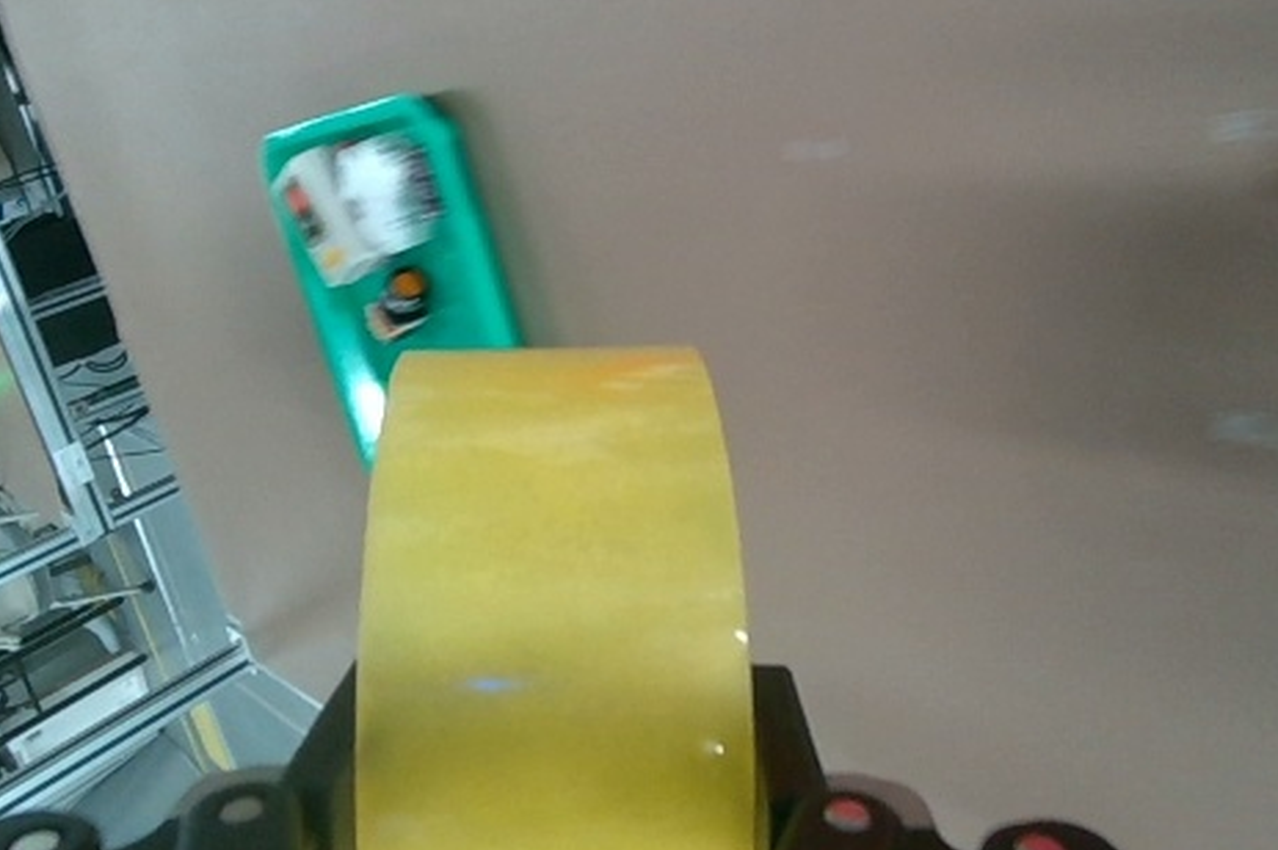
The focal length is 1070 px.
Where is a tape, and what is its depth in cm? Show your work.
Position in the image: (553, 699)
Edge pixels: (360, 670), (749, 670)
Span in the image = 749 - 360 = 389 px
Real span: about 5.0 cm
Depth = focal length * real span / span in the image = 1070 * 5.0 / 389 = 13.8 cm
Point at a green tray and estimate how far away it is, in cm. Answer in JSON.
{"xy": [467, 293], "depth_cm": 79.9}
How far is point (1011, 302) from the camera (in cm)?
50.8
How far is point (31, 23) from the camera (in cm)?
123.2
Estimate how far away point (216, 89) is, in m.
0.976
